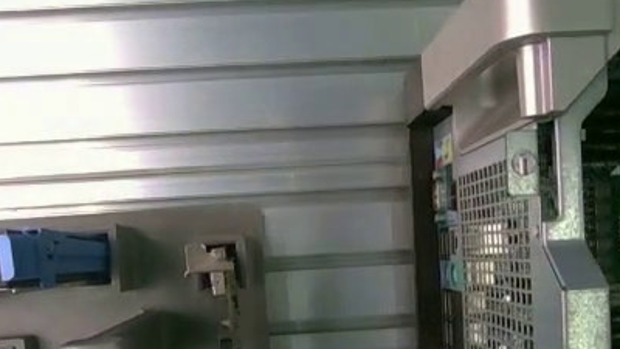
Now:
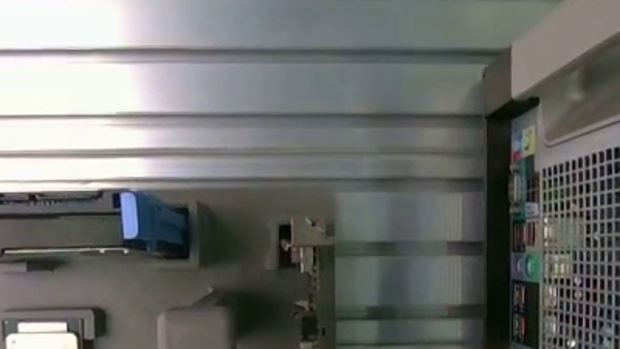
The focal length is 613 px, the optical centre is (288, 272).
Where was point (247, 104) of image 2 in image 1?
[169, 124]
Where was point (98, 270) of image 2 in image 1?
[26, 299]
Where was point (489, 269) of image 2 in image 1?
[418, 278]
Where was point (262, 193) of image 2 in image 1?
[189, 212]
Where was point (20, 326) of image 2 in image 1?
out of view
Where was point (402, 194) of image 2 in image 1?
[330, 207]
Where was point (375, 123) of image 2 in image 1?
[299, 136]
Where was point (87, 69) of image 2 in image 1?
[9, 97]
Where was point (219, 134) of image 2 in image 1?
[143, 155]
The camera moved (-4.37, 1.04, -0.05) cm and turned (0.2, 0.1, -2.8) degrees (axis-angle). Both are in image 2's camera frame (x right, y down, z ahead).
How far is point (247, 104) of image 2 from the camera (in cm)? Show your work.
Match in image 1: (169, 124)
Lens distortion: small
Without the rotation = (169, 124) rotated by (-0.2, -0.1, 2.8) degrees = (175, 121)
Parallax in x = 175 − 247 = -72 px
Pixels from centre = 175 − 288 = -113 px
Depth = (focal length × move right − pixels from centre × move ahead) ÷ parallax = (613 × (-4.37) − (-113) × (-0.05)) ÷ (-72) = (-2678.81 − 5.65) ÷ (-72) = -2684.46 ÷ (-72) = 37.3 cm
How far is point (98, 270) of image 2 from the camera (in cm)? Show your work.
Match in image 1: (26, 299)
Lens distortion: small
Without the rotation = (26, 299) rotated by (-0.2, -0.1, 2.8) degrees = (24, 288)
Parallax in x = 24 − 98 = -74 px
Pixels from centre = 24 − 288 = -264 px
Depth = (focal length × move right − pixels from centre × move ahead) ÷ parallax = (613 × (-4.37) − (-264) × (-0.05)) ÷ (-74) = (-2678.81 − 13.2) ÷ (-74) = -2692.01 ÷ (-74) = 36.4 cm
